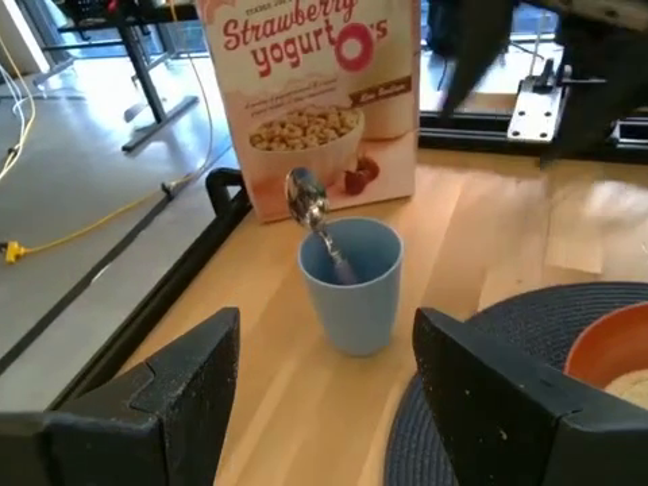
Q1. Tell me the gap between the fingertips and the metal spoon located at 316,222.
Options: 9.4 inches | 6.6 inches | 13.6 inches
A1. 9.4 inches

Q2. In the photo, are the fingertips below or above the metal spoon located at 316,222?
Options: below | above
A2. below

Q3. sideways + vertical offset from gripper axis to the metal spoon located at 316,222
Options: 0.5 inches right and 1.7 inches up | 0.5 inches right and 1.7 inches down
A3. 0.5 inches right and 1.7 inches down

